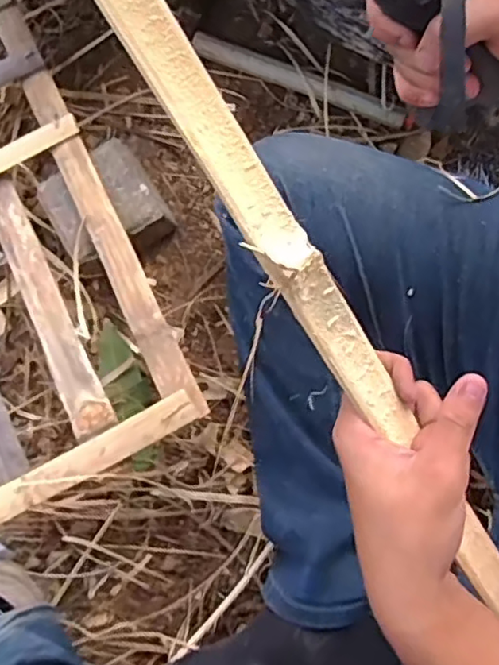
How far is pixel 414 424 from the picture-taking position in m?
0.350

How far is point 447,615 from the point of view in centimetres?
33.1

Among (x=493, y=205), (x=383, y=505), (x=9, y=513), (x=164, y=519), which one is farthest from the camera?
(x=164, y=519)

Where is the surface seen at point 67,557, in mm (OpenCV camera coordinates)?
(-173, 211, 675)

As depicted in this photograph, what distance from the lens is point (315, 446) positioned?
1.841 feet

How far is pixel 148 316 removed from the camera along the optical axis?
1.881ft

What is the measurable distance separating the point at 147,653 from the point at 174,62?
56.8 centimetres

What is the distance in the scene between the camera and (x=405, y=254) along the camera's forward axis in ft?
1.624

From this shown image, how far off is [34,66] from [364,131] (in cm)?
36.0

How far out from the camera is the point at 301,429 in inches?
22.25

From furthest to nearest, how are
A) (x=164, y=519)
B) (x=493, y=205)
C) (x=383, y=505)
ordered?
(x=164, y=519)
(x=493, y=205)
(x=383, y=505)

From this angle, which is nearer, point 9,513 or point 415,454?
point 415,454

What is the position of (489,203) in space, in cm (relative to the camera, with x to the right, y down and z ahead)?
(20.8, -11.2, 51.0)

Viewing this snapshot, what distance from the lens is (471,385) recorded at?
0.325 metres

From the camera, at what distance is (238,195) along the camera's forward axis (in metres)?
0.293

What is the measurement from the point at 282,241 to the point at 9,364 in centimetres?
47.1

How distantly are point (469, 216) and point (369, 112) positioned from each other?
20.7 centimetres

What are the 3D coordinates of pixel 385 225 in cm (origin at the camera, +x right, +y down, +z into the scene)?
(11.3, -8.9, 49.4)

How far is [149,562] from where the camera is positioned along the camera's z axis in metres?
0.673

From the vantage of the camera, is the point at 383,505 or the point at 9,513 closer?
the point at 383,505

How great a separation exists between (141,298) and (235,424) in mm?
172

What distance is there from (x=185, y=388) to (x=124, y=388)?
0.115 meters
